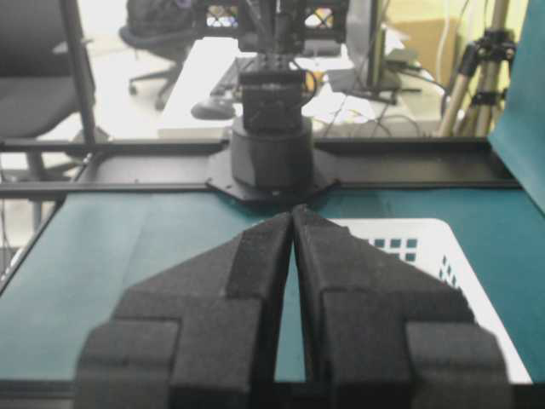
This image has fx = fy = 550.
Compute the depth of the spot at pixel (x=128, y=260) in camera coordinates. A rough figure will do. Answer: 25 inches.
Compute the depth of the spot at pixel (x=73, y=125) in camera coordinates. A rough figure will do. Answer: 64 inches.
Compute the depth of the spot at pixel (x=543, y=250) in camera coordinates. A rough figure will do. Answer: 25 inches.
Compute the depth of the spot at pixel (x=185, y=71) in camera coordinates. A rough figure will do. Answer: 51 inches.
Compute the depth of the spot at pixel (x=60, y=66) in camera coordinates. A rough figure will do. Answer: 69 inches.
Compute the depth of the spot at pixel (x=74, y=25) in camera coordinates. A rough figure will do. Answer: 31 inches.
